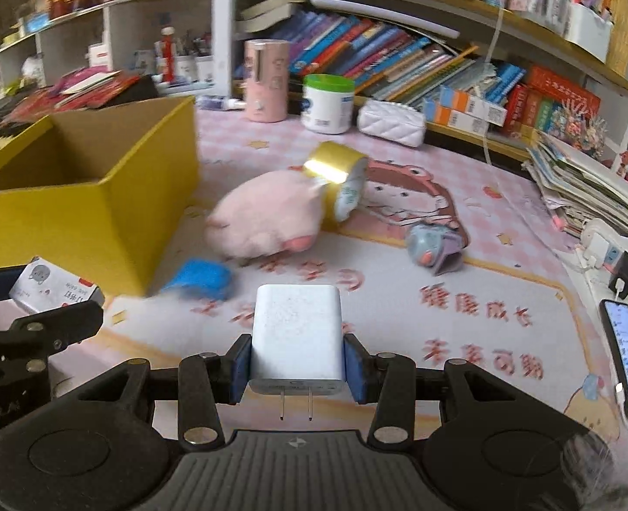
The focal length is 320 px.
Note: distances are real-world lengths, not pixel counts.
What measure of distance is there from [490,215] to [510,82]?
1.224ft

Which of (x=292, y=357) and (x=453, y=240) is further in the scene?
(x=453, y=240)

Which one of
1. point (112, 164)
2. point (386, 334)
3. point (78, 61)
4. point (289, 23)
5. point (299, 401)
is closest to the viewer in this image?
point (299, 401)

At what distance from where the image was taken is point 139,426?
2.03 inches

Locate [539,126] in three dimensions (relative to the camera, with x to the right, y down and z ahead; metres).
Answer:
(0.567, -0.321, 0.617)

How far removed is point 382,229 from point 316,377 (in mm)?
271

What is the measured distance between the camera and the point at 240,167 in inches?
17.28

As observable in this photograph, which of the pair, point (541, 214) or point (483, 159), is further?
point (483, 159)

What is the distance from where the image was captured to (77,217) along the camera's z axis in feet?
0.62

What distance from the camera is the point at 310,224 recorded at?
259mm

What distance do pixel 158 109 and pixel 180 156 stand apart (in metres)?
0.09

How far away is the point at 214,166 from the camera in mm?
437

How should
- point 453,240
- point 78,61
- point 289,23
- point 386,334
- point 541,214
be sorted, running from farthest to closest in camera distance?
1. point 78,61
2. point 289,23
3. point 541,214
4. point 453,240
5. point 386,334

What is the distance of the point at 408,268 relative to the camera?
12.73 inches

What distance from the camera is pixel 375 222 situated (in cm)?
37.6

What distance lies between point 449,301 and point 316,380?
0.725 feet

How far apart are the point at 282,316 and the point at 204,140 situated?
1.514 ft

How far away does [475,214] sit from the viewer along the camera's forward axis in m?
0.42

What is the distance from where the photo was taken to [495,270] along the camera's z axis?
0.34 meters

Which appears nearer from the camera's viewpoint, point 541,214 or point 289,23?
point 541,214

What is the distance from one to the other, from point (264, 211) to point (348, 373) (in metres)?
0.17

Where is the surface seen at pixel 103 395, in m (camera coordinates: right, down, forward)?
(-0.054, 0.036, 0.065)

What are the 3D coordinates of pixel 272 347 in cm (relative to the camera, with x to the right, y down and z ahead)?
(-1.7, 3.7, 12.5)
